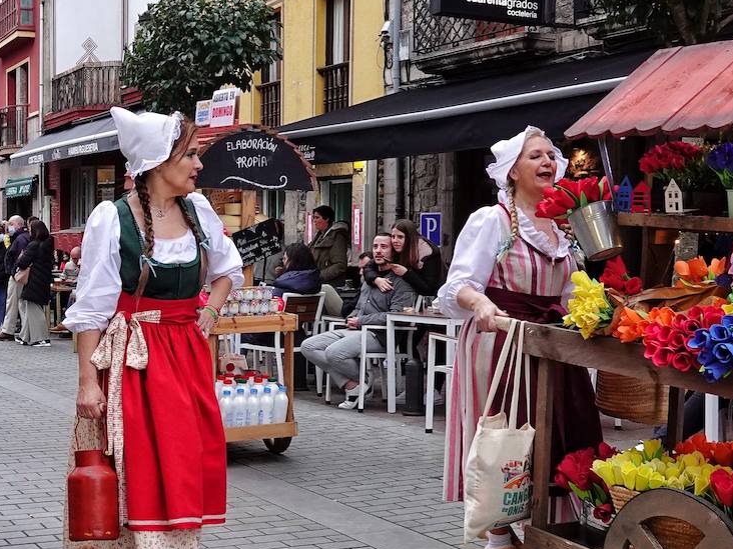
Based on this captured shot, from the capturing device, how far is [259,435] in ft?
25.3

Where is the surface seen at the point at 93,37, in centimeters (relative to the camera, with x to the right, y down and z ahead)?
(-581, -505, 2572)

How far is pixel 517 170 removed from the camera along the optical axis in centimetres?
512

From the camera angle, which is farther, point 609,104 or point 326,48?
point 326,48

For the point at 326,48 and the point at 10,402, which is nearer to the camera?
the point at 10,402

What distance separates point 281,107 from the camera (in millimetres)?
17957

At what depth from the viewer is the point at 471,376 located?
5.14 meters

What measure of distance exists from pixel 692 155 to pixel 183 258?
1847 millimetres

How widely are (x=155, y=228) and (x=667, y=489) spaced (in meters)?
1.98

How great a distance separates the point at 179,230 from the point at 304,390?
7203 millimetres

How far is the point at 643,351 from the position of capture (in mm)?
4133

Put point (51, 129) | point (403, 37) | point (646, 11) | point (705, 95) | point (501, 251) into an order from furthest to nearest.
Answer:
point (51, 129) > point (403, 37) > point (646, 11) > point (501, 251) > point (705, 95)

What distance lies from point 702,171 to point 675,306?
491 millimetres

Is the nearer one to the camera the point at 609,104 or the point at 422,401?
the point at 609,104

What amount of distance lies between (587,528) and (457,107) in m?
5.89

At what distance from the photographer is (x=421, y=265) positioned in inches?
403

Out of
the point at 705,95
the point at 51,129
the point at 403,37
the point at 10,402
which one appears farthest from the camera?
the point at 51,129

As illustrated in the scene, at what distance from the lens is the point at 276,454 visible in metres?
7.93

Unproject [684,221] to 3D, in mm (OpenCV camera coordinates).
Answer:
(1079, -179, 4232)

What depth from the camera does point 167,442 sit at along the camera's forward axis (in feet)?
13.8

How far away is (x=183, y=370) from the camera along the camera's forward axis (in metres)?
4.32

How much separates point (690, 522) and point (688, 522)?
0.02 m

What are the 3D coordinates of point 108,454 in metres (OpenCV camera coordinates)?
(-0.92, 0.64, 4.26)
